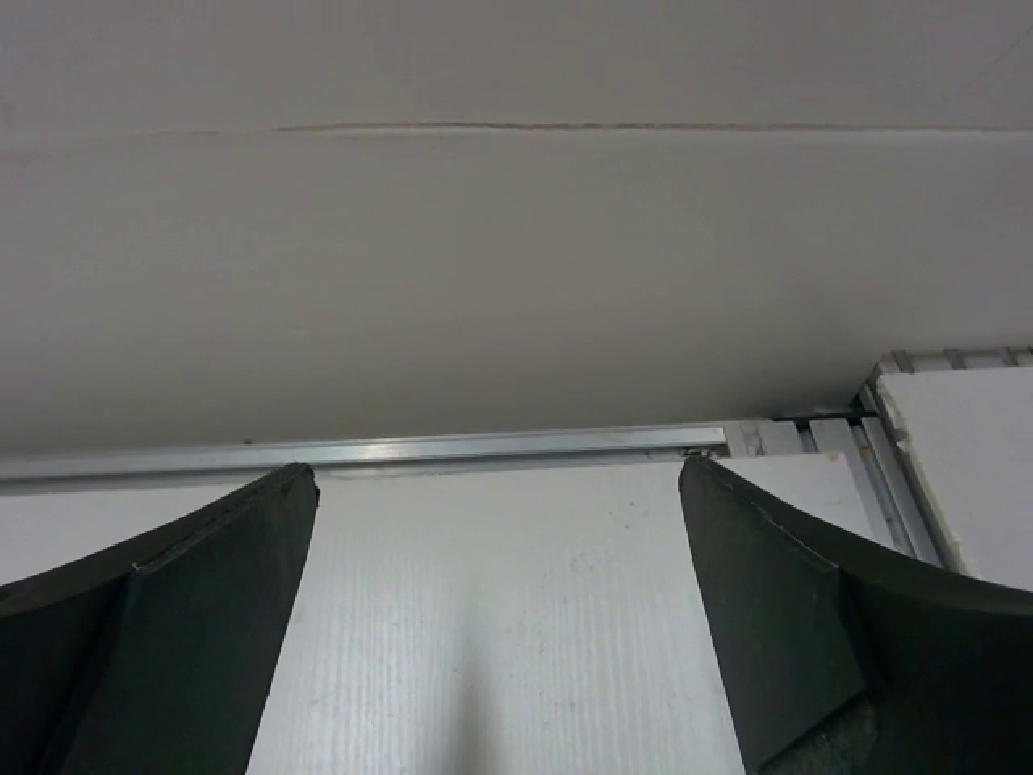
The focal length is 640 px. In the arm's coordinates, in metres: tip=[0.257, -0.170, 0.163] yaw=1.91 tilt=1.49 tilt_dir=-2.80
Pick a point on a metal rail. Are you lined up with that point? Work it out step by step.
Metal rail: pixel (486, 451)
Spot straight below the gripper: (516, 635)
Error right in the image ≈ -0.016 m
Error up in the image ≈ 0.095 m
Image right, in the arm's axes = (cos(yaw), sin(yaw)) = (cos(1.91), sin(1.91)) = (-0.333, 0.943)
Image up, in the arm's axes = (-sin(yaw), cos(yaw)) = (-0.943, -0.333)
Move = error right * image right + error up * image up = -0.016 * (-0.333, 0.943) + 0.095 * (-0.943, -0.333) = (-0.084, -0.047) m
New position = tip + move = (0.257, -0.170) + (-0.084, -0.047) = (0.173, -0.217) m
Distance to move = sqrt((-0.084)^2 + (-0.047)^2) = 0.096 m
Lined up (within 0.02 m)? 0.096 >= 0.02, so no
